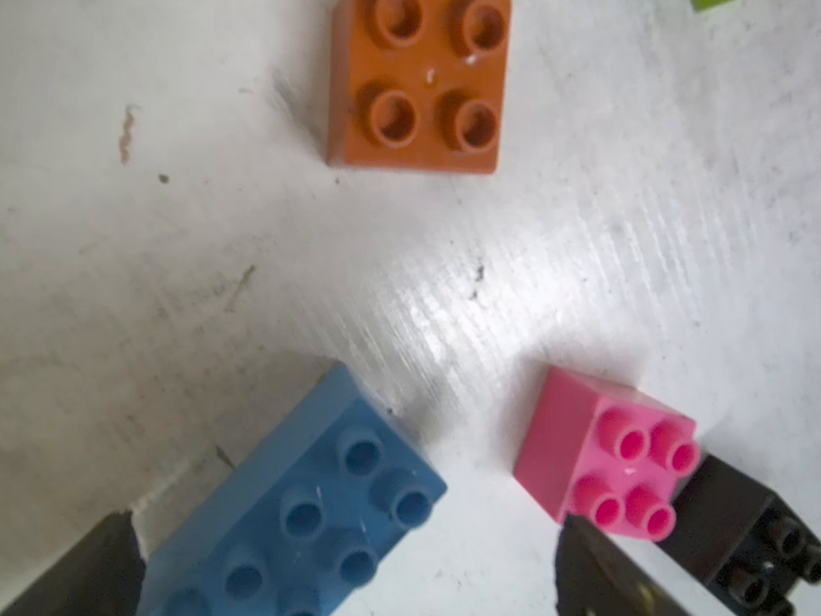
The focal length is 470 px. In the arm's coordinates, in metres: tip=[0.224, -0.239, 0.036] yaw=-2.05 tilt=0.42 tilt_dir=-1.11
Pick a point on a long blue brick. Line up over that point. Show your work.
Long blue brick: at (296, 540)
Going straight down, the gripper lands at: (342, 528)
Error right in the picture ≈ -0.009 m
Error up in the picture ≈ 0.001 m
Picture right, in the arm's axes = (cos(yaw), sin(yaw)) = (cos(-2.05), sin(-2.05)) = (-0.461, -0.887)
Picture up, in the arm's axes = (-sin(yaw), cos(yaw)) = (0.887, -0.461)
Move = error right × picture right + error up × picture up = -0.009 × (-0.461, -0.887) + 0.001 × (0.887, -0.461) = (0.005, 0.008) m
New position = tip + move = (0.224, -0.239) + (0.005, 0.008) = (0.229, -0.231) m
Length of the move = √(0.005² + 0.008²) = 0.009 m
Already lined up (within 0.02 m)? 0.009 < 0.02, so yes
